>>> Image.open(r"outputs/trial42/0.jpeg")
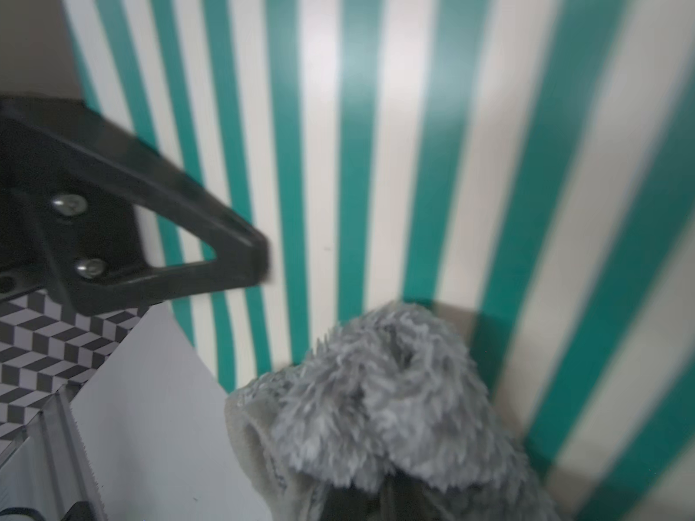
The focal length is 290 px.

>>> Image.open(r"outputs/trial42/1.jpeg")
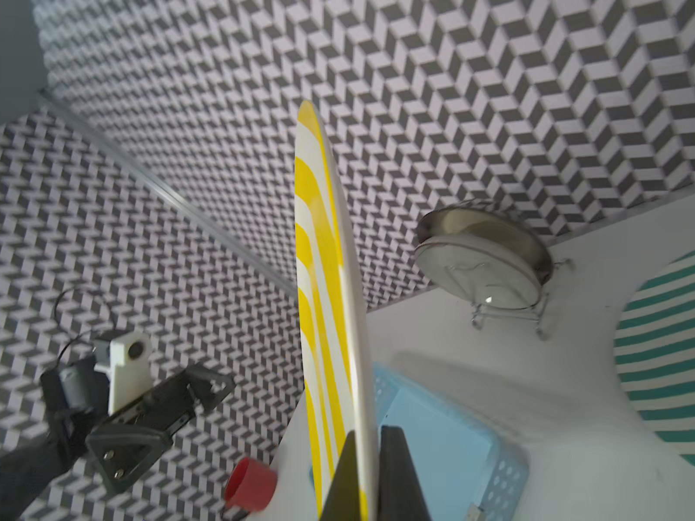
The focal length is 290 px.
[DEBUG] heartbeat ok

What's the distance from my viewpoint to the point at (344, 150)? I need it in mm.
It's about 528mm away.
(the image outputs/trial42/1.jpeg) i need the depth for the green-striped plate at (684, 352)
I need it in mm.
Around 276mm.
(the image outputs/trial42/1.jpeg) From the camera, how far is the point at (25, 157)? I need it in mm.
Close to 641mm.
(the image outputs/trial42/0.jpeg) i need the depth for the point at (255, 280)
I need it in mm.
Roughly 98mm from the viewpoint.
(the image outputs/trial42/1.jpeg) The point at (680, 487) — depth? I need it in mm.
230mm or so.
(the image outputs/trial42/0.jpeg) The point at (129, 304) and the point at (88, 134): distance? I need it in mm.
Looks like 56mm.
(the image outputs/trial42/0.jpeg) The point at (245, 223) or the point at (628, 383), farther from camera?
The point at (245, 223) is deeper.
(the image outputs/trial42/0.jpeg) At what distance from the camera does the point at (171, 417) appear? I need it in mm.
About 343mm.
